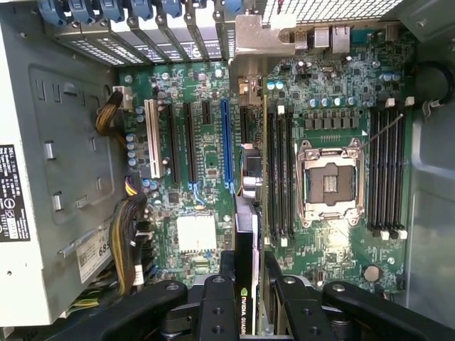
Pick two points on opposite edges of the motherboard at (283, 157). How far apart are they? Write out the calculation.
Real size ≈ 31.7 cm
Edge pixels: (128, 151), (409, 162)
Size in the image = √((409 − 128)² + (162 − 151)²) = 281 px
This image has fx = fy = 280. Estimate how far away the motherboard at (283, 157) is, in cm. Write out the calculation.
Distance = focal length × real size / size in the image = 280 × 31.7 / 281 = 31.6 cm
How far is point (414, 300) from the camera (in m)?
0.324
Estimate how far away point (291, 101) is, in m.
0.306
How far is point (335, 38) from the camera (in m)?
0.268
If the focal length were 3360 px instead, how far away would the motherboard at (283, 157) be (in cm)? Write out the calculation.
Distance = focal length × real size / size in the image = 3360 × 31.7 / 281 = 379.0 cm
